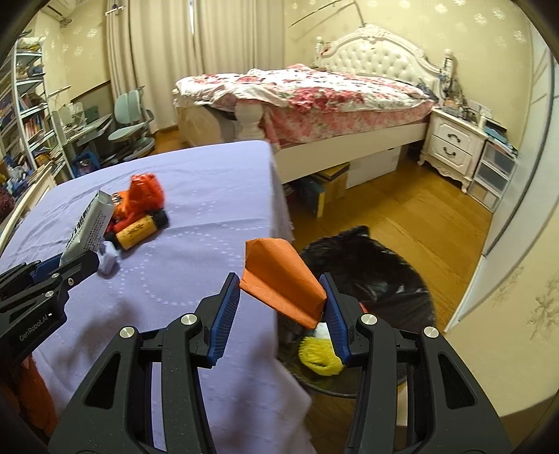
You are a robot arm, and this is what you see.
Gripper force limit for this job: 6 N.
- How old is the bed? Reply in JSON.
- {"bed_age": null, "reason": "cannot be told from the photo"}
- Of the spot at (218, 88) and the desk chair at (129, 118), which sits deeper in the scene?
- the desk chair at (129, 118)
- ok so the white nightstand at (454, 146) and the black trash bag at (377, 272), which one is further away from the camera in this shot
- the white nightstand
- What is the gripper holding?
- The gripper in front is holding a crumpled orange item that looks like a wrapper or packet.
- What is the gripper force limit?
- 6 N
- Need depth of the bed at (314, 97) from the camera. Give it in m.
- 0.72 m
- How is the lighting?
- The room is brightly and fairly evenly lit.
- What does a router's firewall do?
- Filters network traffic
